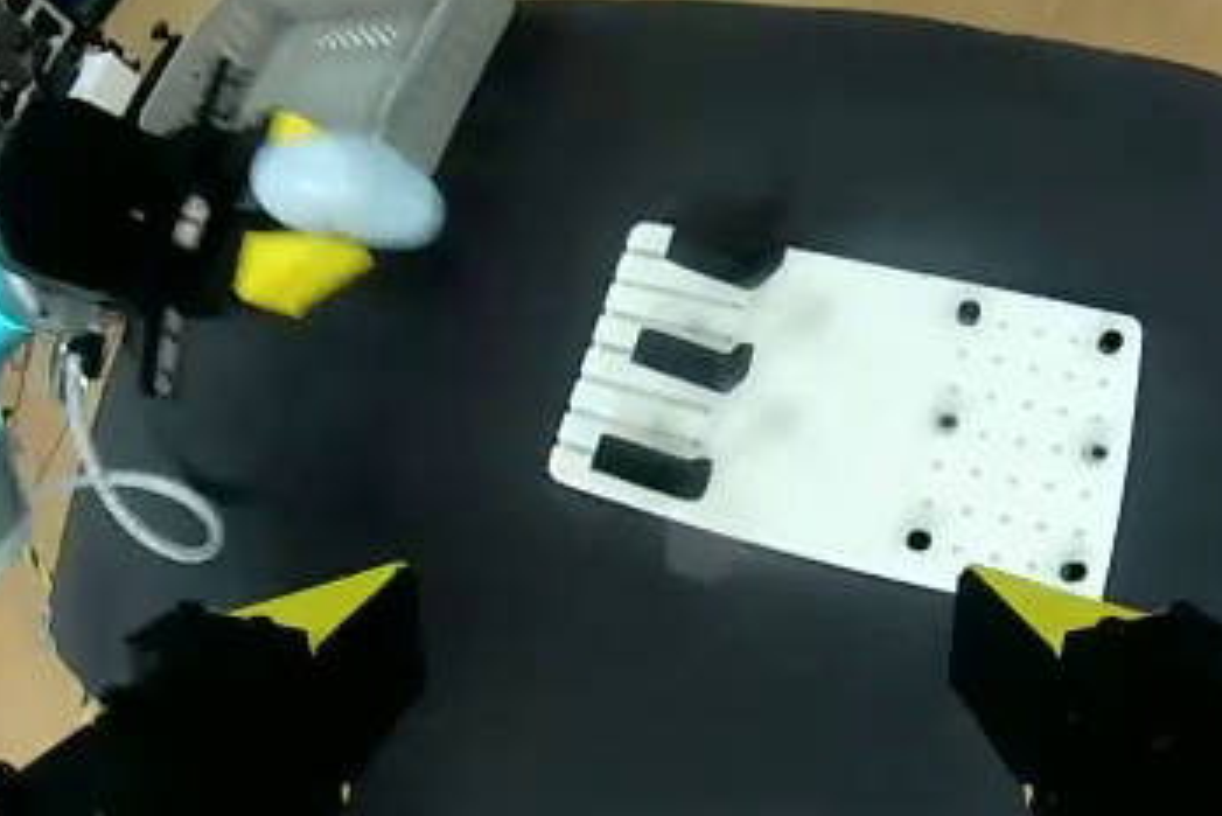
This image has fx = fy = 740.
In this image, is the board near x=849, y=425 narrower than 9 cm?
(A) No
(B) Yes
A
Guess how far the grey slatted plastic box near x=358, y=40 is from the lens.
(A) 90.8 cm
(B) 37.9 cm
(C) 58.7 cm
(D) 140.4 cm
C
For this image, determine the depth of the board near x=849, y=425.
(A) 21.7 cm
(B) 36.8 cm
B
